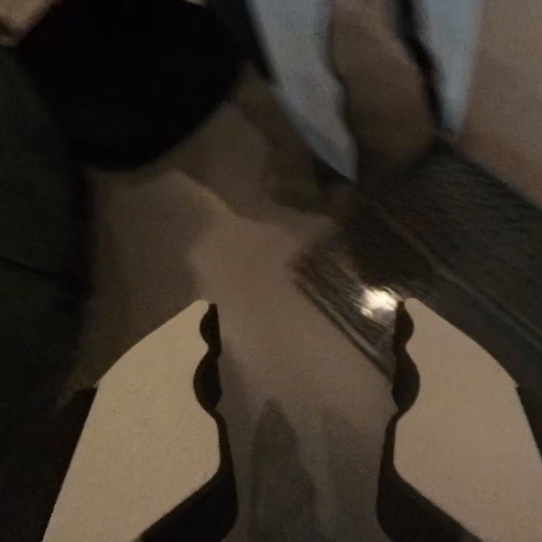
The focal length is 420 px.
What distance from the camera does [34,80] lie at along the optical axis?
318 millimetres

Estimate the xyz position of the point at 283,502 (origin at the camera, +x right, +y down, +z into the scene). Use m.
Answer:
(0.005, 0.097, 0.164)

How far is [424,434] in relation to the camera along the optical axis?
0.074m

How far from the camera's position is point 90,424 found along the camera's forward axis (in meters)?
0.081

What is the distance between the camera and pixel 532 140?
0.701 feet

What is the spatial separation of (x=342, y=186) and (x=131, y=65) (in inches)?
6.54

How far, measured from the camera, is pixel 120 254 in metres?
0.252

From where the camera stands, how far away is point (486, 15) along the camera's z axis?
263 millimetres

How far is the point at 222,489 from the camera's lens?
0.068m

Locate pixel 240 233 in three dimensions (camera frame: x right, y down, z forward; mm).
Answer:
(-15, -17, 236)

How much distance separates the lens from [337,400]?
7.00 inches

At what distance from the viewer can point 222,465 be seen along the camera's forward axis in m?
0.070

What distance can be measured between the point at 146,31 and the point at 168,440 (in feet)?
1.008

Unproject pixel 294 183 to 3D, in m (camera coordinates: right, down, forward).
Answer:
(0.015, -0.046, 0.243)
